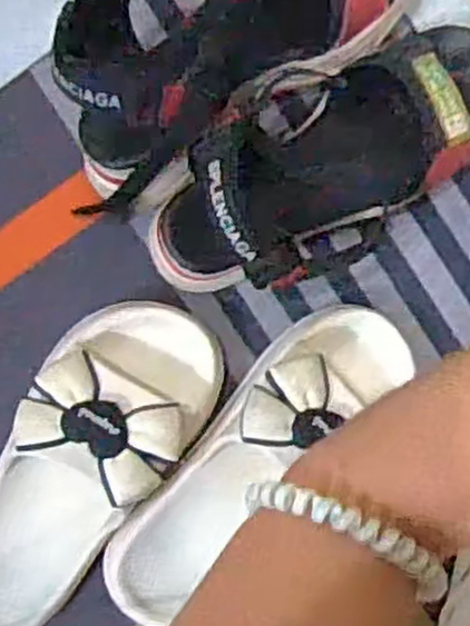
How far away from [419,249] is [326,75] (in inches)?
4.88

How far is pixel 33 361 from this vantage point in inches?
20.66

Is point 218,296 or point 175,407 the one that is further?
point 218,296

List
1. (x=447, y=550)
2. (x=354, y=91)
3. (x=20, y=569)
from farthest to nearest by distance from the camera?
(x=354, y=91)
(x=20, y=569)
(x=447, y=550)

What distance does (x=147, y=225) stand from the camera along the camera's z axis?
1.704 feet

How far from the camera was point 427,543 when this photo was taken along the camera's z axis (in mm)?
252

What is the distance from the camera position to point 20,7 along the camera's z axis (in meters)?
0.581

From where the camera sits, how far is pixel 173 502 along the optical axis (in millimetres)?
492

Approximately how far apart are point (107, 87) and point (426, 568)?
13.29 inches

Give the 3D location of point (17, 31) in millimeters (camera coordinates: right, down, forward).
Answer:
(-150, -191, 583)

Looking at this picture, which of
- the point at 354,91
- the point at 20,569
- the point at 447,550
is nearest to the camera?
the point at 447,550

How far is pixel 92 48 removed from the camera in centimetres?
47.6

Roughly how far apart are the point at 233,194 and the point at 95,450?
0.593 ft

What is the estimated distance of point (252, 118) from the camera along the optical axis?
518 millimetres

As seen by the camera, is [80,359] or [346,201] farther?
[346,201]

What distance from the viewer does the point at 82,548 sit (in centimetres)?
49.0

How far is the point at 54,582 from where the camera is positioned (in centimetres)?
48.2

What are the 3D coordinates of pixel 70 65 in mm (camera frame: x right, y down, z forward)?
(-91, -135, 467)

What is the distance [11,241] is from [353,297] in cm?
22.3

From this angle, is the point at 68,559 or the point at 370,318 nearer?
the point at 68,559

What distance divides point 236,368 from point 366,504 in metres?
0.311

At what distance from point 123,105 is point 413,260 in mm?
210

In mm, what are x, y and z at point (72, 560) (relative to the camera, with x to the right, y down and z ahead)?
(-100, 154, 487)
